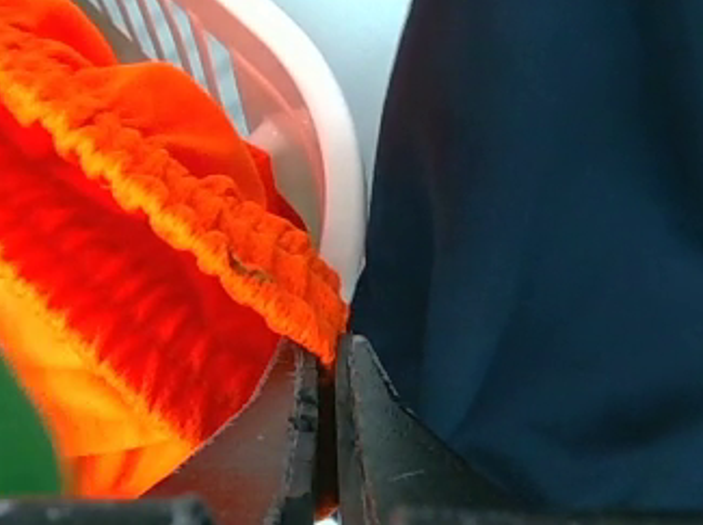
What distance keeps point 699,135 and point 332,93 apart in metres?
0.103

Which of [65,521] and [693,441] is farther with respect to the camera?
[693,441]

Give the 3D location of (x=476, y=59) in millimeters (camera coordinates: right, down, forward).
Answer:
(25, -41, 169)

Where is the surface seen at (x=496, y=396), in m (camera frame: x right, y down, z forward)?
(0.062, 0.057, 0.367)

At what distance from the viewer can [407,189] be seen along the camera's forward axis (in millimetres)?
224

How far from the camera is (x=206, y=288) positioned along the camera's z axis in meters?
0.190

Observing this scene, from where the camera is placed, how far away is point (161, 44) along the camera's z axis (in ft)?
1.188

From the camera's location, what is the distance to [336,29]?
0.432m

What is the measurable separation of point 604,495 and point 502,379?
0.067m

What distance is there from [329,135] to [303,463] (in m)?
0.168

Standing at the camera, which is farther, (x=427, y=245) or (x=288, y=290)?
(x=427, y=245)

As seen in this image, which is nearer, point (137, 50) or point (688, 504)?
point (688, 504)

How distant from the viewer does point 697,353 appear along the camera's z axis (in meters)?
0.371

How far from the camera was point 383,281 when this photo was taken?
255mm

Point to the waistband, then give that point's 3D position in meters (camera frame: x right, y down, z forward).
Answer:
[264, 260], at (-0.015, -0.001, 0.148)

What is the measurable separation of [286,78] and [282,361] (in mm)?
151

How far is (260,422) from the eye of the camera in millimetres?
102

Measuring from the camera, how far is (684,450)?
370 millimetres
